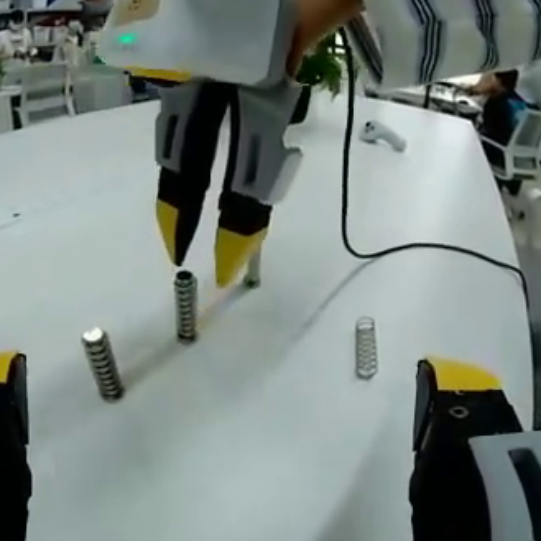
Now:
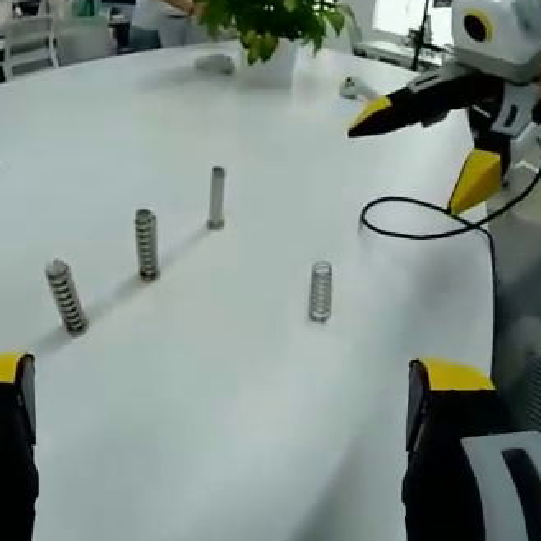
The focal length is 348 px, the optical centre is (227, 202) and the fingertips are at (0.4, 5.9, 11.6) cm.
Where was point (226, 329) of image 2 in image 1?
[271, 393]
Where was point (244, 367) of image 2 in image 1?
[291, 431]
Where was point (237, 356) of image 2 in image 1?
[284, 420]
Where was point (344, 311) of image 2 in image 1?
[388, 366]
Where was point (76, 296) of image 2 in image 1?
[114, 363]
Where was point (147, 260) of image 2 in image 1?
[186, 323]
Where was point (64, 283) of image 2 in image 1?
[102, 351]
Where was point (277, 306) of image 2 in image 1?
[320, 366]
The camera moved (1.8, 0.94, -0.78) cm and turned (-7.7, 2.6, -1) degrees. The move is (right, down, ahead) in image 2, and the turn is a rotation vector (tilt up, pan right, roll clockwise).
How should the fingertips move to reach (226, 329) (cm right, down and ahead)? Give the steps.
Same point in image 1: (271, 393)
Lens distortion: too large to triangulate
Depth ≈ 22.4 cm
Right of the camera ≈ -0.1 cm
Down from the camera ≈ 8.6 cm
From the fingertips = (right, down, depth) - fingertips = (-0.1, 8.6, 22.4) - (0.4, 5.9, 11.6) = (-0.5, 2.7, 10.8) cm
Would closing now pinch that exact spot? no
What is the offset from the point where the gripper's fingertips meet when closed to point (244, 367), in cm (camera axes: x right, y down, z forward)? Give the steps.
Same point in image 1: (291, 431)
Lens distortion: too large to triangulate
Depth ≈ 19.9 cm
Right of the camera ≈ 1.0 cm
Down from the camera ≈ 10.3 cm
From the fingertips = (right, down, depth) - fingertips = (1.0, 10.3, 19.9) - (0.4, 5.9, 11.6) = (0.6, 4.4, 8.3) cm
Would closing now pinch that exact spot? no
